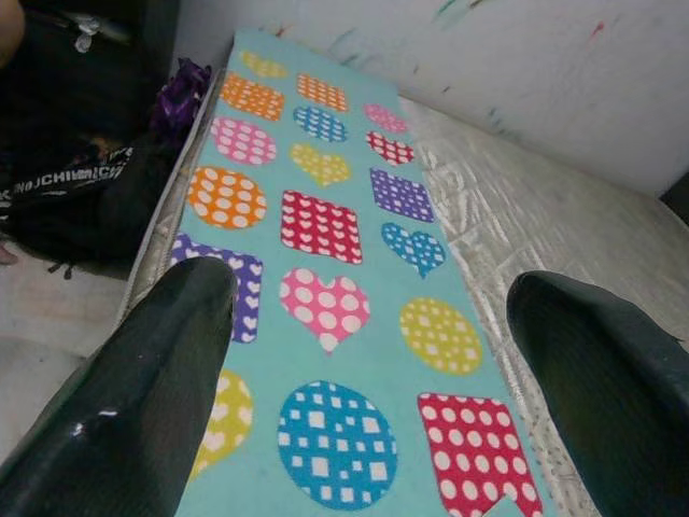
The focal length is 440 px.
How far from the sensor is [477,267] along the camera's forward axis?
32.05 inches

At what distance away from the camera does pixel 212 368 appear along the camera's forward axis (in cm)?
8.6

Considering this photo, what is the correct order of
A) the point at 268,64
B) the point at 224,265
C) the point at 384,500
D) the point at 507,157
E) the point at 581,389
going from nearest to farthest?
the point at 581,389 → the point at 224,265 → the point at 384,500 → the point at 268,64 → the point at 507,157

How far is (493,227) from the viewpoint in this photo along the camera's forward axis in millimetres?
953

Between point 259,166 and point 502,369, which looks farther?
point 259,166

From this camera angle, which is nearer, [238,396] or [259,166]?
[238,396]

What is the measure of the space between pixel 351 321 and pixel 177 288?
0.516 metres

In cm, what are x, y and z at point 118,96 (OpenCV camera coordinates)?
(-49.5, -34.9, 94.2)

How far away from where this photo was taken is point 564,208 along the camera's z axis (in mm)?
1221

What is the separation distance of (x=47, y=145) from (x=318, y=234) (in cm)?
67.7

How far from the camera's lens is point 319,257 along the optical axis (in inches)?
25.68

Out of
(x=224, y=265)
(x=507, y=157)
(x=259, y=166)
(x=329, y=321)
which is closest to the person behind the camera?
(x=224, y=265)

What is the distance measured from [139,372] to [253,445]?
39.8cm

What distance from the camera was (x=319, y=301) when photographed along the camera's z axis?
0.593 m

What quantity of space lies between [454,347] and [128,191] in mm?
636

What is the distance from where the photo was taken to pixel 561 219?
1.160 m

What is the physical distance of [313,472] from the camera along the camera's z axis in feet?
1.384

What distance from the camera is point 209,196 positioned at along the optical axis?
641 mm

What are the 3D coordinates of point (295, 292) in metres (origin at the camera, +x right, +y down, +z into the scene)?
(-0.069, 0.047, 0.584)

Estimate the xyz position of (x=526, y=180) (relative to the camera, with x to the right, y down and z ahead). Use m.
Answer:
(0.520, -0.223, 1.259)

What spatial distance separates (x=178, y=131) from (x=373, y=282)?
66.5cm

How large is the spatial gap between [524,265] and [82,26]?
98.7 cm

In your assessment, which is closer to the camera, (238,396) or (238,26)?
(238,396)
